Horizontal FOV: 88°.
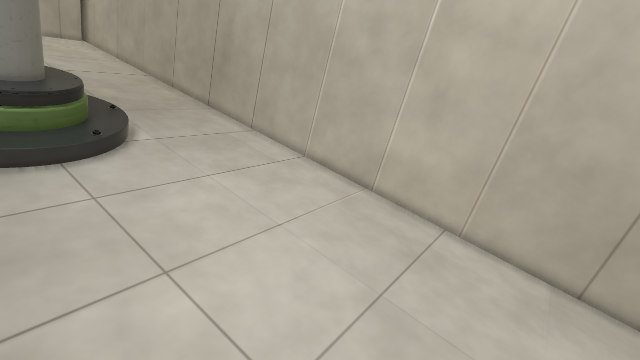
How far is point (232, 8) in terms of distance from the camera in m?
1.33

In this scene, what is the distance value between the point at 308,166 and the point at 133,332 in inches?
30.90

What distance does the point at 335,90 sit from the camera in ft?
3.64

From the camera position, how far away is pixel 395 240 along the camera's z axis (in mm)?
847

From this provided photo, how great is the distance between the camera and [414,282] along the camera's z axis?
2.321 ft

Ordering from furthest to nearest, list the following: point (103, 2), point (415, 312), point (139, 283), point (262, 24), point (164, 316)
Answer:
point (103, 2) > point (262, 24) > point (415, 312) > point (139, 283) > point (164, 316)

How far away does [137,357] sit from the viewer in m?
0.42

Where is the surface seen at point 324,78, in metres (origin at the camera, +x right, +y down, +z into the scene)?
(0.015, -0.346, 1.127)

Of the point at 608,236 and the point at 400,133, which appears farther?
the point at 400,133

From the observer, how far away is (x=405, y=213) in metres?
1.01

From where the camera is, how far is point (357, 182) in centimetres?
112.5

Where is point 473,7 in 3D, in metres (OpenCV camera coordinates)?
(0.384, -0.432, 0.827)

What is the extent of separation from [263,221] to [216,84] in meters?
0.93

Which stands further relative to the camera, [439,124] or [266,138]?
[266,138]

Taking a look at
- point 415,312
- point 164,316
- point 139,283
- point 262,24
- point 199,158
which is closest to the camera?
point 164,316

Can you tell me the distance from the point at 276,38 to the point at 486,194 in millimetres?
892

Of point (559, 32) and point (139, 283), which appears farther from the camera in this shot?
point (559, 32)

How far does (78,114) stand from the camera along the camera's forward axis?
89.3cm

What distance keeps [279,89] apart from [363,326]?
942 mm

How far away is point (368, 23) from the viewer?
998 mm

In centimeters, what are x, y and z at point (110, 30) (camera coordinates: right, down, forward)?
(-123.9, -88.4, 195.5)

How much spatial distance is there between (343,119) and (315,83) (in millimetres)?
168

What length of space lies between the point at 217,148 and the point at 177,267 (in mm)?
594
